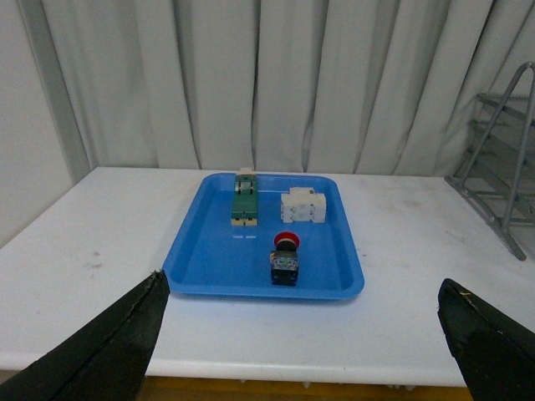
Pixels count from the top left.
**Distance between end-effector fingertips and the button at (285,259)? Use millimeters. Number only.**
350

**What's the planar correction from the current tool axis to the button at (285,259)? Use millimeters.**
right: 16 / down: 217

